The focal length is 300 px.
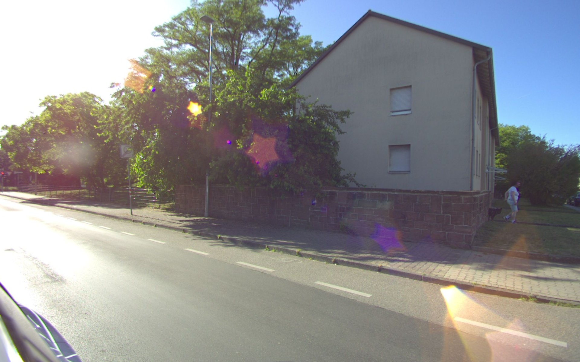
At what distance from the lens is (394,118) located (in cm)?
1485

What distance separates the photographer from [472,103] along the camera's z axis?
1308 cm

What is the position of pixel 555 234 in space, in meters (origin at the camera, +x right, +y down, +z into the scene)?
(7.35, 1.45, 8.21)

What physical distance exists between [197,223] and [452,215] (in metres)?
8.91

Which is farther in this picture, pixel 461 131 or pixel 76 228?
pixel 461 131

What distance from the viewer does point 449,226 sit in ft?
23.7

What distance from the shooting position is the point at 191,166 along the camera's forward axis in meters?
13.9

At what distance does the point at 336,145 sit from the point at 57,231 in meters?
10.1

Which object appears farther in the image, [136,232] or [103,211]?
[103,211]

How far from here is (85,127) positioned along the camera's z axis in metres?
32.1

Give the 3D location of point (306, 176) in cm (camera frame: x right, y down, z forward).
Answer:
(72, -10, 1014)

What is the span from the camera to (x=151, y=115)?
1323 centimetres

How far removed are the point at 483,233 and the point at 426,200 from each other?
173 centimetres

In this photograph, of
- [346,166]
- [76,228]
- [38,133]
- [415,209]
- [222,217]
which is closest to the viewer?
[415,209]

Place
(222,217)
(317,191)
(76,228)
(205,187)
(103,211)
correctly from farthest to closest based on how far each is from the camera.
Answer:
(103,211) → (205,187) → (222,217) → (76,228) → (317,191)

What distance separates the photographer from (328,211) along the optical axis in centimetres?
948

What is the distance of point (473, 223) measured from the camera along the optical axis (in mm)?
6881

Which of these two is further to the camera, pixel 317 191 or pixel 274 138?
pixel 274 138

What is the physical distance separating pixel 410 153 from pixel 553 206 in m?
14.2

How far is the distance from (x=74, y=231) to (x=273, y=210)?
6.60 metres

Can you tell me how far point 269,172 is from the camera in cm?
1054

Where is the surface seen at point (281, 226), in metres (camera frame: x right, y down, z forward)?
(-0.16, 1.60, 10.72)

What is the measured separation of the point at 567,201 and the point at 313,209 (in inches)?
806
